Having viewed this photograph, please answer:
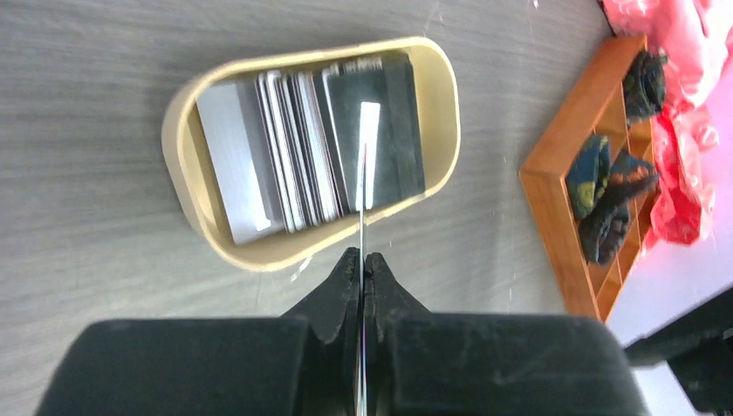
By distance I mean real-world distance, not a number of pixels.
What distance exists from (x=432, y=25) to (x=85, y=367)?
0.320 meters

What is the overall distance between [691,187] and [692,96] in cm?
17.5

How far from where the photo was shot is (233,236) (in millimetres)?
208

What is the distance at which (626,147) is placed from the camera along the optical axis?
1.661 feet

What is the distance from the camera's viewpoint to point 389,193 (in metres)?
0.239

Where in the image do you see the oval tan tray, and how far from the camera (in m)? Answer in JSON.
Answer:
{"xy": [185, 173], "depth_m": 0.167}

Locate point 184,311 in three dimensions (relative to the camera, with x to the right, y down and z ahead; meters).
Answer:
(-0.104, 0.059, 0.213)

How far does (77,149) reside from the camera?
0.557 ft

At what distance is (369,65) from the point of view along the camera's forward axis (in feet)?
0.705

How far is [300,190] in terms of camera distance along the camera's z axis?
8.65 inches

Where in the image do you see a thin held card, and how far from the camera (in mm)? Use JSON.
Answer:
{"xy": [361, 212], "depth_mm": 221}

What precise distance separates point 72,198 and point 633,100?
0.563 meters

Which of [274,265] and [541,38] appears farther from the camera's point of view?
[541,38]

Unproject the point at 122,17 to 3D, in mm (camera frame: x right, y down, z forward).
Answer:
(-112, -87, 172)

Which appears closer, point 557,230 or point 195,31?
point 195,31

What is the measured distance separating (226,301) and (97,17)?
159mm

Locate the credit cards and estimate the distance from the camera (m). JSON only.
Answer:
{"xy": [295, 165], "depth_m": 0.216}

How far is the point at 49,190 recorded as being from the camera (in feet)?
0.544

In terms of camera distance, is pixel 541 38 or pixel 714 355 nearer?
pixel 714 355

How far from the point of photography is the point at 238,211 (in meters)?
0.207
